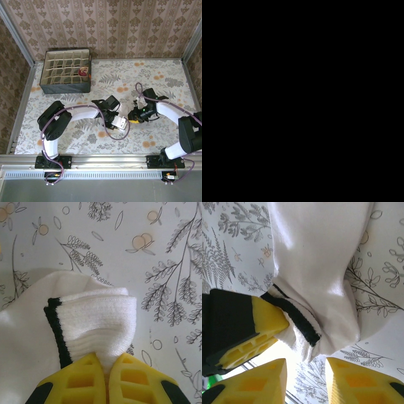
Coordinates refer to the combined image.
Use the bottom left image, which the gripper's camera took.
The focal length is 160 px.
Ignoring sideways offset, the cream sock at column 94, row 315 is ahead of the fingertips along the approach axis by 0.007 m.
